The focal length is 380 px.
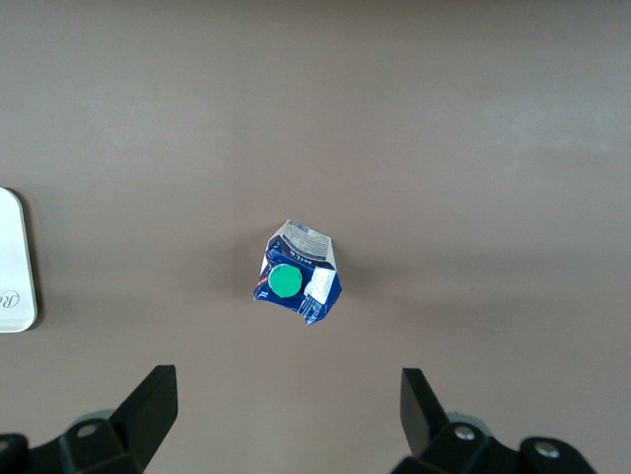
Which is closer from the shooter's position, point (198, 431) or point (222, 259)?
point (222, 259)

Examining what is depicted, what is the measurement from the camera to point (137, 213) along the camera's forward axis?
0.557 m

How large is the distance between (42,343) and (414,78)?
68.5 centimetres

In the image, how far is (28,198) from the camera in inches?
21.66

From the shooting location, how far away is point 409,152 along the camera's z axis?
0.551 meters

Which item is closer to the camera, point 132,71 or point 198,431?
point 132,71

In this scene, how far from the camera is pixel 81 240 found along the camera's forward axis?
0.562 meters

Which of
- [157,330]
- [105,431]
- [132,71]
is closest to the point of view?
[105,431]

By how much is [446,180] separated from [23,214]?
0.620 metres

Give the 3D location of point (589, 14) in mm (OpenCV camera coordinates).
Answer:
(375, -310, 524)

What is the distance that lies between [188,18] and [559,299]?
68.4cm

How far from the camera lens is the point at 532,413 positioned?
24.48 inches

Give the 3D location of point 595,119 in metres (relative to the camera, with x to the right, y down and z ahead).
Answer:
(0.403, -0.172, 0.547)

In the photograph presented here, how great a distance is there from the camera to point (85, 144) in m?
0.539

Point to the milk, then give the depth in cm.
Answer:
[298,274], 38.0 cm

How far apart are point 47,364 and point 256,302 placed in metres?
0.345

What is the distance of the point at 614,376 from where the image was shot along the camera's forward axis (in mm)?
613

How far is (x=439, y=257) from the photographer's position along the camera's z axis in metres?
0.577
